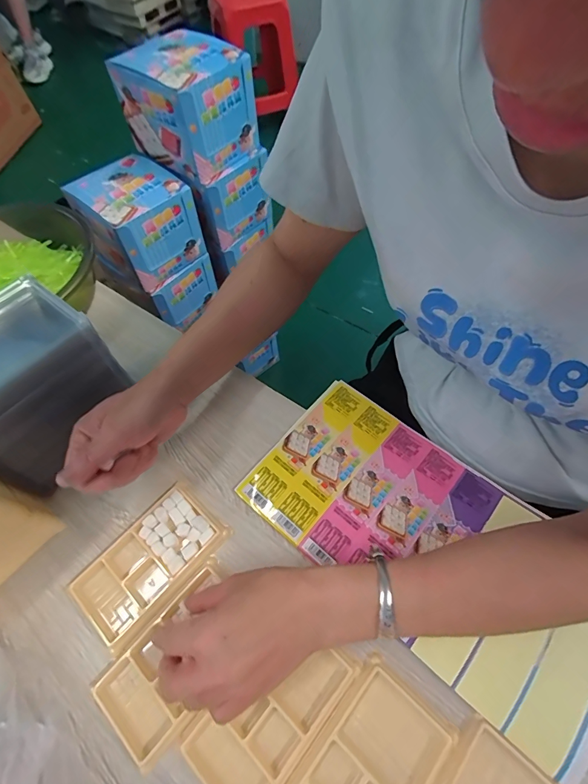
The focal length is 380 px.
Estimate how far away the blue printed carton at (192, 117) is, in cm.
62.0
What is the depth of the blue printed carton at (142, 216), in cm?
67.3
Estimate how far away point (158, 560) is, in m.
0.351
